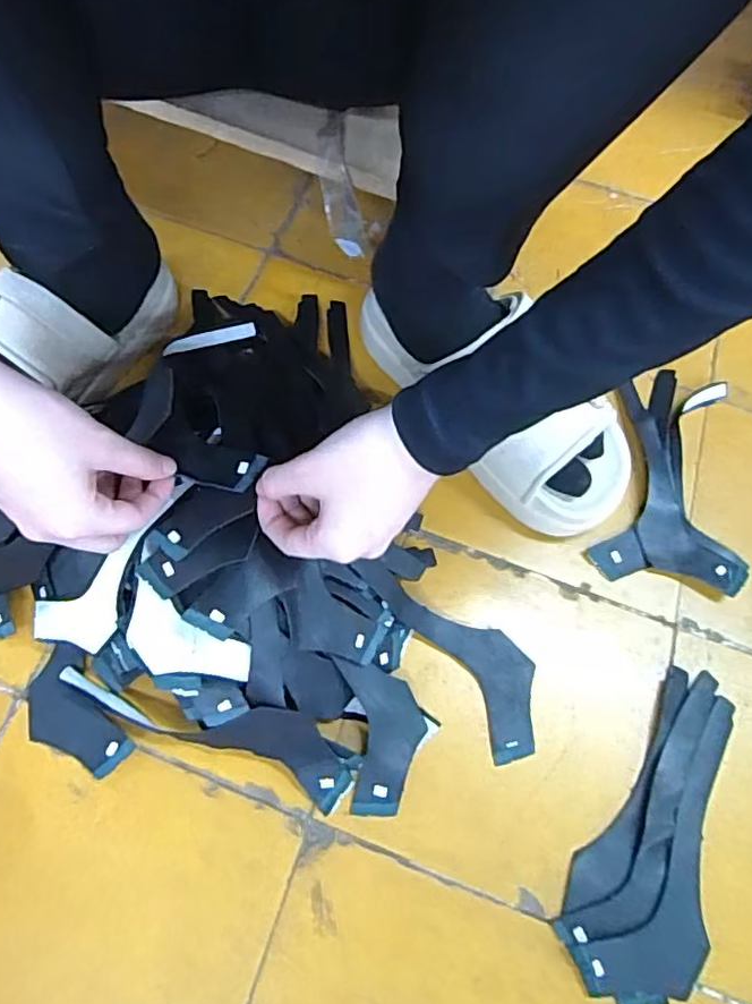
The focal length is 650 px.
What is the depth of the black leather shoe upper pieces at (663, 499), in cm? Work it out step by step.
Endpoints: (666, 369), (666, 575)
Real span: about 15.9 cm
Apparent span = 575 - 369 = 206 px
Depth = focal length * real span / apparent span = 650 * 15.9 / 206 = 50.2 cm
